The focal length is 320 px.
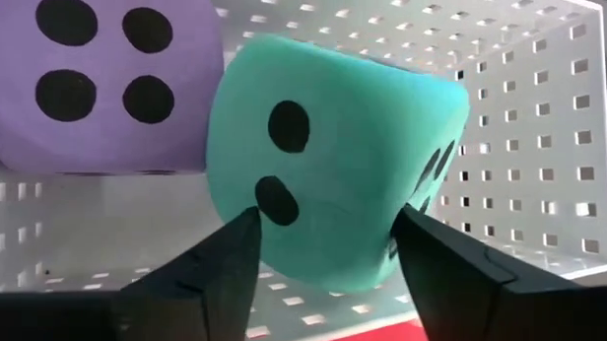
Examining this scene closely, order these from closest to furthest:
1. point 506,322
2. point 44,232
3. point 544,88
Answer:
1. point 506,322
2. point 44,232
3. point 544,88

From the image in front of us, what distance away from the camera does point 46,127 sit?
10.3cm

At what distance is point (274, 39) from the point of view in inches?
3.90

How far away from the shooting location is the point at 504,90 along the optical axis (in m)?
0.218

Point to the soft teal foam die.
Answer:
(334,177)

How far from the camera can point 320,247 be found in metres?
0.101

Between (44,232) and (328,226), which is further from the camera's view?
(44,232)

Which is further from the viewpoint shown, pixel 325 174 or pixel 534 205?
pixel 534 205

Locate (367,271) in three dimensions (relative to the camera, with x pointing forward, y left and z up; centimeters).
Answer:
(10.0, -2.0, -3.1)

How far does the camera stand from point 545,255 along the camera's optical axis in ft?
0.608

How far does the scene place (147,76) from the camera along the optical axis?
0.112 m

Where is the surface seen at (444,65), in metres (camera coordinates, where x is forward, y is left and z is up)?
(0.245, -0.108, 0.080)

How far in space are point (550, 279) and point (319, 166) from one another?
59mm

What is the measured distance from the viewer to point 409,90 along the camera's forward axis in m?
0.087

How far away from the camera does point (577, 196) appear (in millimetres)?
180

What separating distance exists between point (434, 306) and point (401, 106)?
0.052m

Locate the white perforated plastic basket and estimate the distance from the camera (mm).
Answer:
(503, 123), 219 mm

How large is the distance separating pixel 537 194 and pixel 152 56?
0.225 m

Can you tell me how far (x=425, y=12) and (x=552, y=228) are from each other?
148 millimetres
